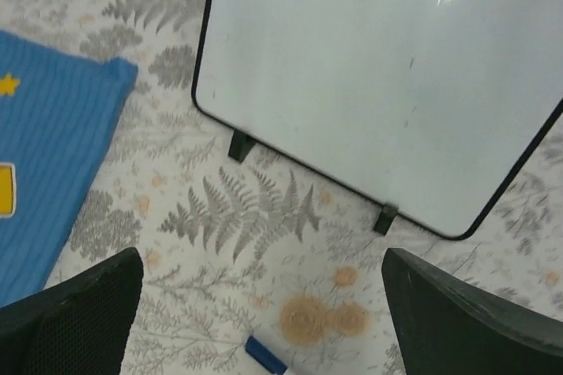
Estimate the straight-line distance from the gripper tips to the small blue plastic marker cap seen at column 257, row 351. 24.4 centimeters.
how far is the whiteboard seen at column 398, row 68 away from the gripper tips 24.4 centimeters.
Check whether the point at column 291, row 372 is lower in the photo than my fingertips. Yes.
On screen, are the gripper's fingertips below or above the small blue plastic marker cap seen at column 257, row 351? Above.
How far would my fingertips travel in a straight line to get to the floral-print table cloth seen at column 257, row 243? 26.7 centimeters.
